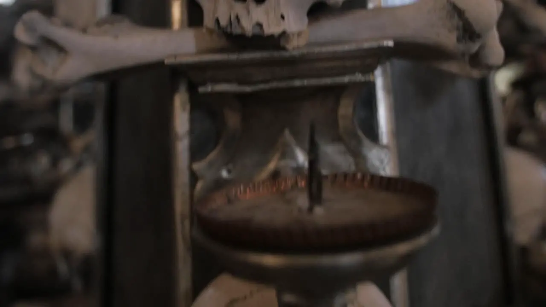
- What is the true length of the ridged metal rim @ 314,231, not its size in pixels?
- 5.7 inches
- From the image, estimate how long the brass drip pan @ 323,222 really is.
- 5.9 inches
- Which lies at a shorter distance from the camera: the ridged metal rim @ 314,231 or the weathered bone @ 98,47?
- The ridged metal rim
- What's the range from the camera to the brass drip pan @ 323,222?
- 17.8 inches
